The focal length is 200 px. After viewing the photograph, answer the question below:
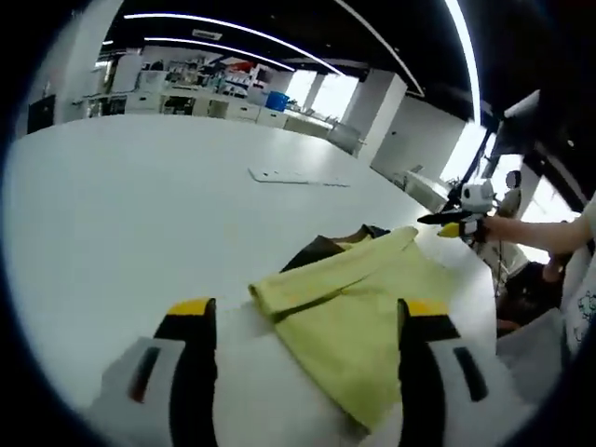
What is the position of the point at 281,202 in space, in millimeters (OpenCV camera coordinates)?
(-41, -28, 333)

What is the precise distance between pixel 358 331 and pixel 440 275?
27.0cm

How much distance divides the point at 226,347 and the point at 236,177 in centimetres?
29.7

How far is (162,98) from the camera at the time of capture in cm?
131.3

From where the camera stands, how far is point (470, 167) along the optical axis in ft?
2.365

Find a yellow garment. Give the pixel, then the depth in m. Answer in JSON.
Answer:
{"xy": [363, 312], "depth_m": 0.192}

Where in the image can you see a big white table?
(121, 214)

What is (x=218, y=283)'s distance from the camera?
0.166 metres

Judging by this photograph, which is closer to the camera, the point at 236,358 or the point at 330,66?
the point at 236,358

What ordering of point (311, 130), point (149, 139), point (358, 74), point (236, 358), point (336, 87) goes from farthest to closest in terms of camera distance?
point (336, 87) > point (358, 74) > point (311, 130) > point (149, 139) > point (236, 358)

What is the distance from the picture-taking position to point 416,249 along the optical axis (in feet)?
1.188

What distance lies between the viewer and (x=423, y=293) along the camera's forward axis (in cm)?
25.4

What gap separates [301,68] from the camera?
5.541 m

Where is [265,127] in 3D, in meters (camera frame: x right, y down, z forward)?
(-0.196, -0.455, 0.885)

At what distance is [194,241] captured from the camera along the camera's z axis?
19.2 cm

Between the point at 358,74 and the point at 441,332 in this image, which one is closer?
the point at 441,332

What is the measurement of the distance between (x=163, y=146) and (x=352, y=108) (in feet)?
15.127

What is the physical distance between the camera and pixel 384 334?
17.2 cm

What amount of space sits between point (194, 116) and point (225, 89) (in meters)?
5.518
